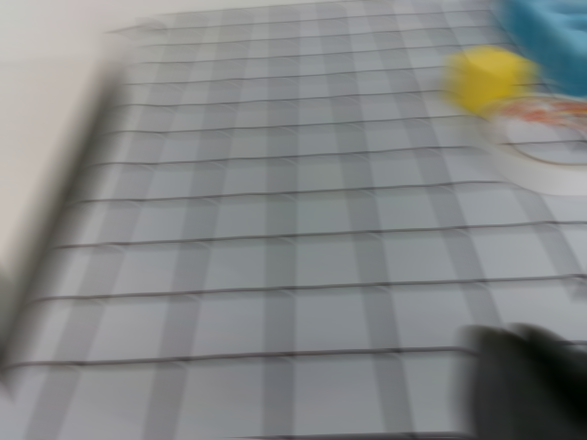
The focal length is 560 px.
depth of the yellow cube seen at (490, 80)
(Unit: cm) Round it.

40 centimetres

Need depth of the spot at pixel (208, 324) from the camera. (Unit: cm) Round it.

28 centimetres

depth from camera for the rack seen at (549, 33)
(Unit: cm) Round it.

44 centimetres

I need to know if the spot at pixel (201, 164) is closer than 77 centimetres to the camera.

yes

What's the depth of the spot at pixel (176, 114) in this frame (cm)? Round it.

46 centimetres

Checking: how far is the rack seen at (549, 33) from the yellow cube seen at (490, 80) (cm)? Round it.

8 centimetres

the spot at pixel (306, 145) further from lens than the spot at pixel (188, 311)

yes

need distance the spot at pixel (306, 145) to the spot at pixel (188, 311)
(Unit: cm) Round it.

17 centimetres

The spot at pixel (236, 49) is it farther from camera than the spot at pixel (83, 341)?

yes

